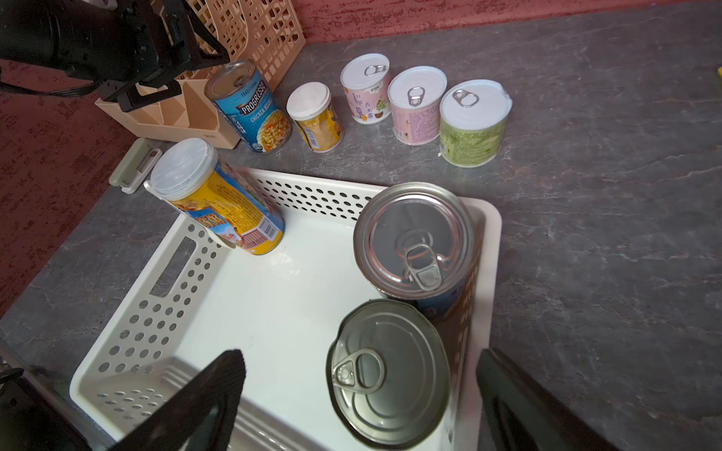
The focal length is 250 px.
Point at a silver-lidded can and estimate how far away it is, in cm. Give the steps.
Position in the image: (387, 365)
Endpoints: (328, 387), (447, 362)
Apparent size = √((447 − 328)² + (387 − 362)²) = 122 px
Real size ≈ 7.2 cm
Depth = focal length × real size / apparent size = 250 × 7.2 / 122 = 14.8 cm
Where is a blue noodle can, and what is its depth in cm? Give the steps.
Position in the image: (239, 93)
Endpoints: (231, 124), (270, 91)
Apparent size = √((270 − 231)² + (124 − 91)²) = 51 px
Real size ≈ 7.7 cm
Depth = focal length × real size / apparent size = 250 × 7.7 / 51 = 37.7 cm
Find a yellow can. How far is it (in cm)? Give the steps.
Position in the image: (309, 107)
Endpoints: (296, 124), (334, 111)
Apparent size = √((334 − 296)² + (124 − 111)²) = 40 px
Real size ≈ 5.7 cm
Depth = focal length × real size / apparent size = 250 × 5.7 / 40 = 35.6 cm
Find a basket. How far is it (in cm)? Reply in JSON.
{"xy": [269, 304], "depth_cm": 30.9}
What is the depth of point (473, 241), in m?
0.168
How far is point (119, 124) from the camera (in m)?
0.593
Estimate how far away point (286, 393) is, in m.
0.260
